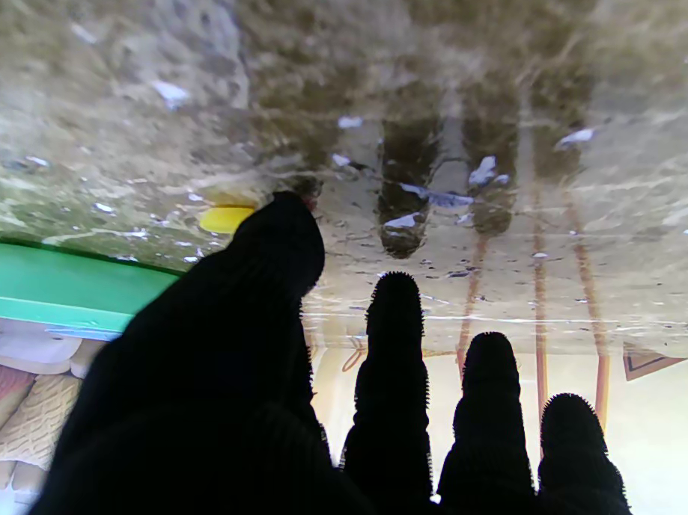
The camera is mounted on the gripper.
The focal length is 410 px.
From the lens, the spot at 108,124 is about 8.6 cm away.
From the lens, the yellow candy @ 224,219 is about 12.3 cm away.
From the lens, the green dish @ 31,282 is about 16.7 cm away.
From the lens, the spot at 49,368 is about 87.1 cm away.
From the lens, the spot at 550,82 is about 6.3 cm away.
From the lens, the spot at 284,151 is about 8.9 cm away.
